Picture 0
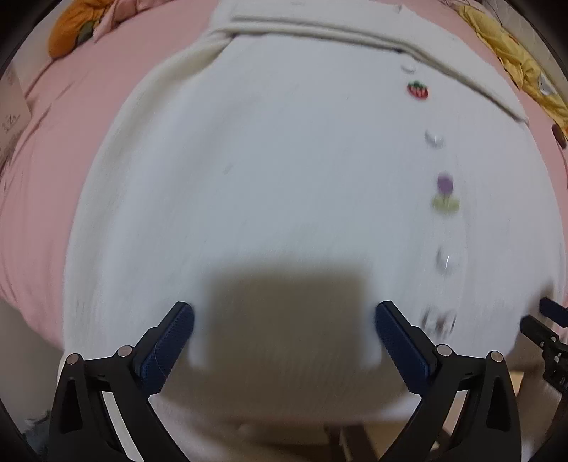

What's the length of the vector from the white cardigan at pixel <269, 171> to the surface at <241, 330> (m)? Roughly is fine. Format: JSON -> {"value_m": 0.08}
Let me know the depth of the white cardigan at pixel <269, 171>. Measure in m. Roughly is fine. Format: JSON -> {"value_m": 0.11}
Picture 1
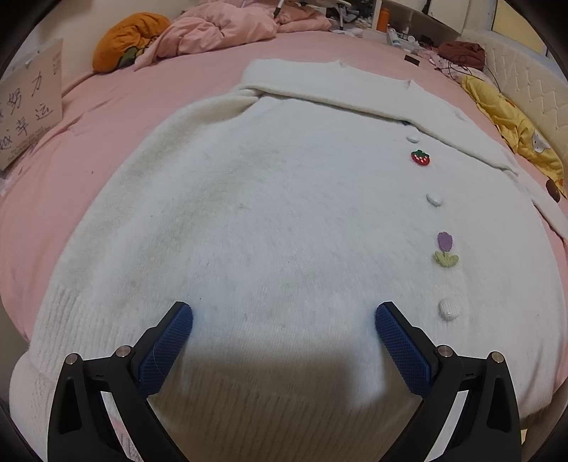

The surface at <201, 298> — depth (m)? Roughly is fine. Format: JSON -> {"value_m": 0.11}
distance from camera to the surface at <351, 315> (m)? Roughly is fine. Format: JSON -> {"value_m": 0.10}
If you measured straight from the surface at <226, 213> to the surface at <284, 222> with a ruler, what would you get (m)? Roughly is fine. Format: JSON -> {"value_m": 0.04}
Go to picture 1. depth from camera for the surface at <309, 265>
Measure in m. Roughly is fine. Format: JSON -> {"value_m": 0.11}
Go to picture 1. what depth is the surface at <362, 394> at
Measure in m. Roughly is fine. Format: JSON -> {"value_m": 0.08}
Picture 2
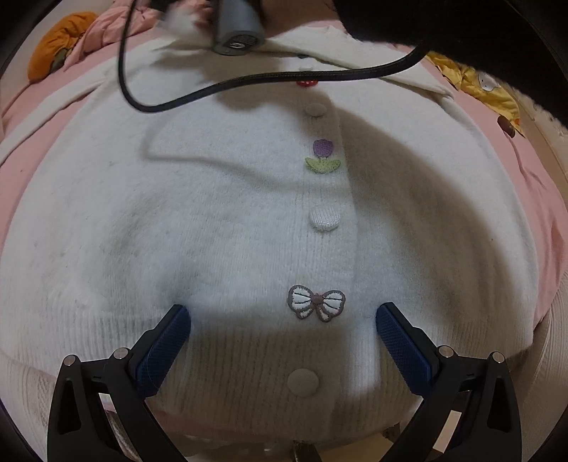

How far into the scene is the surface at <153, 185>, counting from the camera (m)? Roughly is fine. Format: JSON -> {"value_m": 0.13}
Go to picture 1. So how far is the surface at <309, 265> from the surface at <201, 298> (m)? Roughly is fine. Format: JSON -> {"value_m": 0.06}
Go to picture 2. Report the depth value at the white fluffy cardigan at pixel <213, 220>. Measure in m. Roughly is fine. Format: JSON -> {"value_m": 0.12}
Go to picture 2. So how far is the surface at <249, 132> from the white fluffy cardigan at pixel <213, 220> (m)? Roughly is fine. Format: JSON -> {"value_m": 0.07}
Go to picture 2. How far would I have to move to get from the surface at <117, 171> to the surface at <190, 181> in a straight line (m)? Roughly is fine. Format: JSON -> {"value_m": 0.08}
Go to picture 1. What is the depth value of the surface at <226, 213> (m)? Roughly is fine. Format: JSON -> {"value_m": 0.13}
